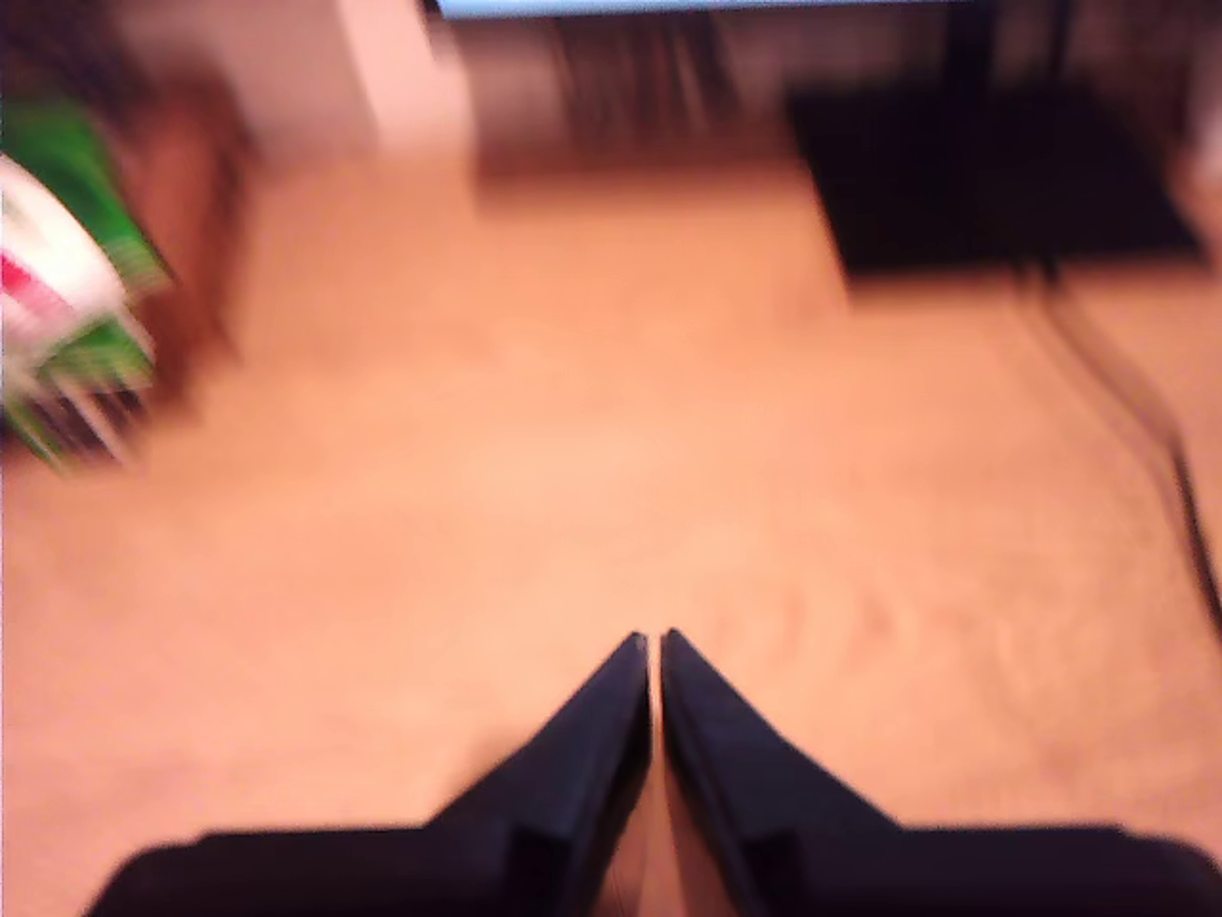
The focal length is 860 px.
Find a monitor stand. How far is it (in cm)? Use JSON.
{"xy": [957, 172], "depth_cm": 46.8}
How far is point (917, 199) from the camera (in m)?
0.454
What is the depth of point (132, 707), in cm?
29.4
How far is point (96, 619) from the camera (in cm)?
31.3
